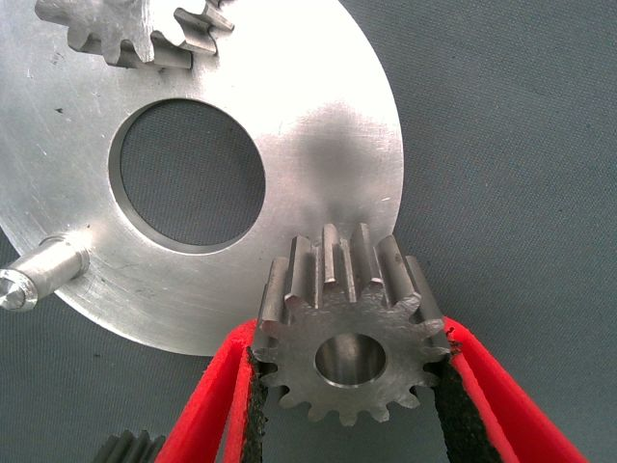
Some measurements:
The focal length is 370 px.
Tell me the x, y and z of the gear as seen from the camera, in centimetres, with x right, y down, z forward.
=> 0.4, 1.2, 7.3
Determine the vector, in centimetres, from the camera's origin to the round silver disc, with components along x right, y down, z forward.
=> -0.4, -4.6, 10.5
